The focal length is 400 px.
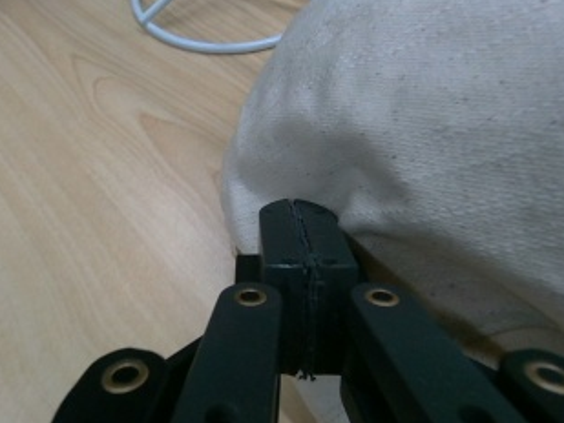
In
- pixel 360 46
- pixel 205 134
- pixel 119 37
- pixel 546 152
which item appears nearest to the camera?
pixel 546 152

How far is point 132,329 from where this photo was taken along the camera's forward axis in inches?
5.69

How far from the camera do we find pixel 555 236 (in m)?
0.081

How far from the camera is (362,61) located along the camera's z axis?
0.331 feet

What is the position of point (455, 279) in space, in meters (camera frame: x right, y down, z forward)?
(0.045, 0.018, 0.107)

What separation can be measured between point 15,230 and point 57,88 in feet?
0.300

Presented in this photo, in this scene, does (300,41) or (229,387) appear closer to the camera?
(229,387)

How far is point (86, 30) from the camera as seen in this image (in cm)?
24.1

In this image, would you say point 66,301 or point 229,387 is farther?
point 66,301

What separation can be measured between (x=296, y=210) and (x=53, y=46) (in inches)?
8.39

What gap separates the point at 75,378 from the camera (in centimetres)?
13.5

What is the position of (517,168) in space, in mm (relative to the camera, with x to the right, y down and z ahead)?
(47, -9, 83)

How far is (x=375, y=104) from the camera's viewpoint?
0.098m

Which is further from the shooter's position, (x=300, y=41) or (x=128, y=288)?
(x=128, y=288)

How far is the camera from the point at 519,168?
0.082m

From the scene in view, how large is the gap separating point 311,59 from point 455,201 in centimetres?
5.7

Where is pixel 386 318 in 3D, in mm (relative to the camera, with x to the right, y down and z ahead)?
(17, 18, 68)

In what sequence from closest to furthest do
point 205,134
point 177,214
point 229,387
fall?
point 229,387, point 177,214, point 205,134

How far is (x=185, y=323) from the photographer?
14.6 centimetres

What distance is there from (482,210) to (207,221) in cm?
11.1

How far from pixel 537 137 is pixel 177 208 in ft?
0.440

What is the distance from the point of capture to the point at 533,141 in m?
0.080

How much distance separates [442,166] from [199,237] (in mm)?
105
